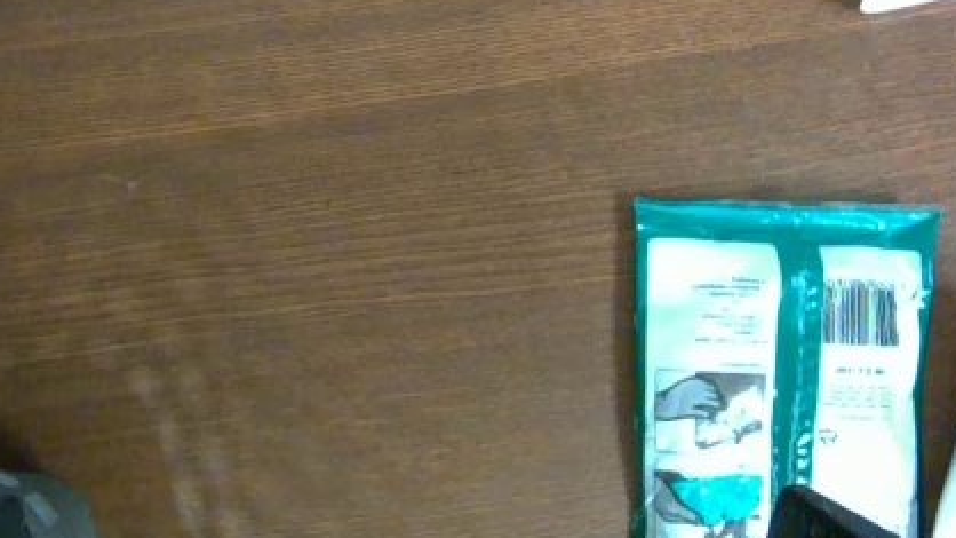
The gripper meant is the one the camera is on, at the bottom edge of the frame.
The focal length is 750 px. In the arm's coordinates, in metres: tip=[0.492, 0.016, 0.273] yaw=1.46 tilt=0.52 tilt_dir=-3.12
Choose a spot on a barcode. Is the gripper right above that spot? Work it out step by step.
Barcode: pixel (856, 301)
Spot straight below the gripper: (444, 374)
Offset right in the image: about 0.193 m
Offset up in the image: about 0.038 m
Image right, in the arm's axes = (cos(yaw), sin(yaw)) = (cos(1.46), sin(1.46)) = (0.111, 0.994)
Image up, in the arm's axes = (-sin(yaw), cos(yaw)) = (-0.994, 0.111)
Move = offset right * image right + offset up * image up = 0.193 * (0.111, 0.994) + 0.038 * (-0.994, 0.111) = (-0.016, 0.196) m
Goal = tip + move = (0.492, 0.016) + (-0.016, 0.196) = (0.476, 0.212) m
Distance to move = sqrt((-0.016)^2 + 0.196^2) = 0.197 m
Lined up (within 0.02 m)? 0.197 >= 0.02, so no
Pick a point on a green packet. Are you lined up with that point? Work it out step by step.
Green packet: pixel (785, 289)
Spot straight below the gripper: (444, 374)
Offset right in the image: about 0.160 m
Offset up in the image: about 0.042 m
Image right, in the arm's axes = (cos(yaw), sin(yaw)) = (cos(1.46), sin(1.46)) = (0.111, 0.994)
Image up, in the arm's axes = (-sin(yaw), cos(yaw)) = (-0.994, 0.111)
Move = offset right * image right + offset up * image up = 0.160 * (0.111, 0.994) + 0.042 * (-0.994, 0.111) = (-0.024, 0.164) m
Goal = tip + move = (0.492, 0.016) + (-0.024, 0.164) = (0.468, 0.180) m
Distance to move = sqrt((-0.024)^2 + 0.164^2) = 0.166 m
Lined up (within 0.02 m)? 0.166 >= 0.02, so no
